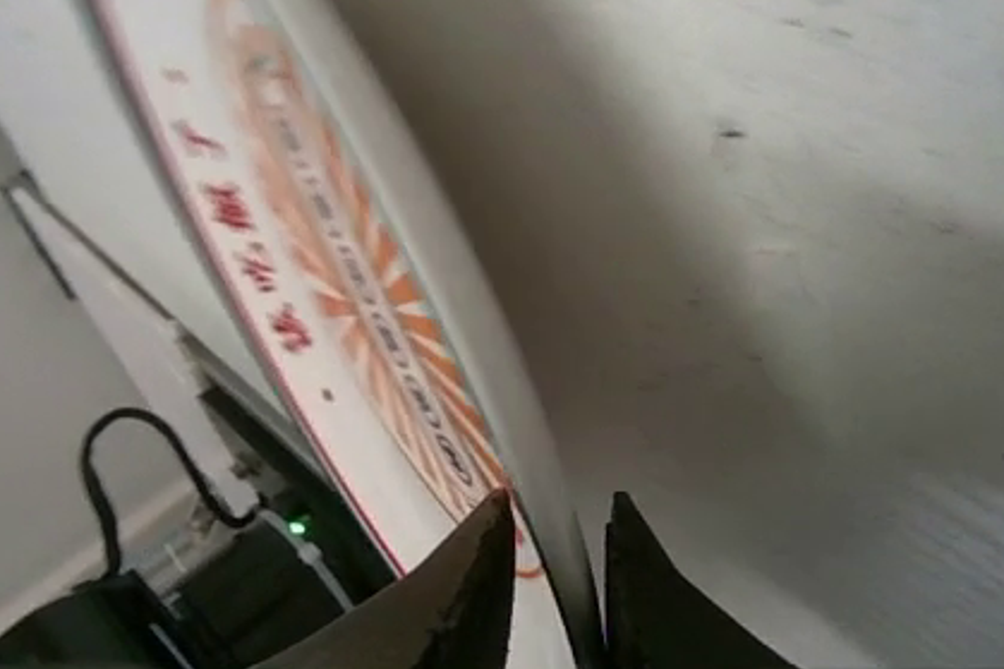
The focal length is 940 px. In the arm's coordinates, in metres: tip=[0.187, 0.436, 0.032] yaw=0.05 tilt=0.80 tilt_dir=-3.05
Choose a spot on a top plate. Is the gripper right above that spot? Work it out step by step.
Top plate: at (319, 221)
Where the gripper would land: (634, 454)
Gap right in the image ≈ -0.069 m
Gap up in the image ≈ 0.013 m
Image right, in the arm's axes = (cos(yaw), sin(yaw)) = (cos(0.05), sin(0.05)) = (0.999, 0.050)
Image up, in the arm's axes = (-sin(yaw), cos(yaw)) = (-0.050, 0.999)
Move = gap right * image right + gap up * image up = -0.069 * (0.999, 0.050) + 0.013 * (-0.050, 0.999) = (-0.070, 0.010) m
Target = tip + move = (0.187, 0.436) + (-0.070, 0.010) = (0.117, 0.446) m
Length of the move = sqrt((-0.070)^2 + 0.010^2) = 0.071 m
Lined up (within 0.02 m)? 0.071 >= 0.02, so no
